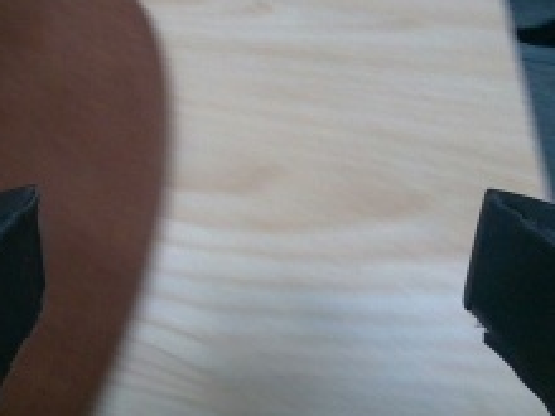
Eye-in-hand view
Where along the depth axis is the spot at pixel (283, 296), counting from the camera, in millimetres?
167 millimetres

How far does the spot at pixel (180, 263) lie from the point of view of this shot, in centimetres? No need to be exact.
17 centimetres

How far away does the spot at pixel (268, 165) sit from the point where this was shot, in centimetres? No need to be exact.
20 centimetres

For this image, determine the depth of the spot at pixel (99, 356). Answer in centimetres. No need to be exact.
15 centimetres

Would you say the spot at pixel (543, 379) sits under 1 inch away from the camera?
no

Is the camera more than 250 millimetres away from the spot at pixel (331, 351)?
no

